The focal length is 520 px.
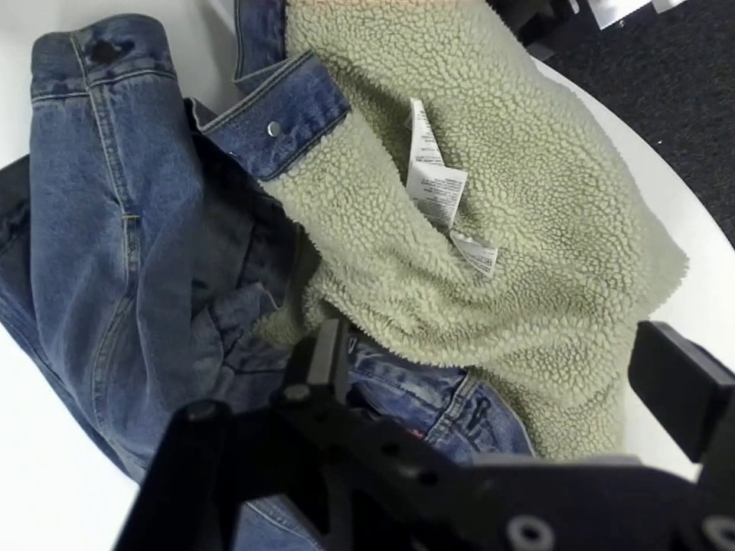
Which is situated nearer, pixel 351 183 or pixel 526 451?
pixel 351 183

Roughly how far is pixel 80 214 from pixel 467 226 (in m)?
0.298

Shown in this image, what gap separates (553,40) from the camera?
0.942 metres

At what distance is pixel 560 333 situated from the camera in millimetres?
363

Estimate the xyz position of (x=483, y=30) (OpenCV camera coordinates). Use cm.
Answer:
(7.7, -16.3, 34.6)

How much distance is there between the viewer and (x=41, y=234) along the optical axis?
0.415m

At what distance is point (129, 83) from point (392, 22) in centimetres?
19.3

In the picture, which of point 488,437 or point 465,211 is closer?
point 465,211

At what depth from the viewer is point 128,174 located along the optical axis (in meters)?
0.397

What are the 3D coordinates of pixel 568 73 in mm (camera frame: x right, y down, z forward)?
(421, -424, 1085)

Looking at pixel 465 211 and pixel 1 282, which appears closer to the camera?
pixel 465 211

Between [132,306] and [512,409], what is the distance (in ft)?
1.062

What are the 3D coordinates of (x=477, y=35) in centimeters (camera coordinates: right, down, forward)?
(7.3, -15.9, 34.4)

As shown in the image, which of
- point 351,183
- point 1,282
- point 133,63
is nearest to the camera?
point 351,183

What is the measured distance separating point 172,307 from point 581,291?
0.970 feet

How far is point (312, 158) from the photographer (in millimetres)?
337

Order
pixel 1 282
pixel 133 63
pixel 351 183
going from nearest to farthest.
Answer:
pixel 351 183, pixel 133 63, pixel 1 282

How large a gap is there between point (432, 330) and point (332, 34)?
0.225m

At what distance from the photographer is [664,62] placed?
106.9 centimetres

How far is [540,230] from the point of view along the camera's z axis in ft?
1.244

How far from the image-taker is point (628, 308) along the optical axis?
35.2 centimetres

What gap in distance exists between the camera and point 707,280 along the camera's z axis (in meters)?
0.463

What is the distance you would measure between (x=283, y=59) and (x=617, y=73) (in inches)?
37.33
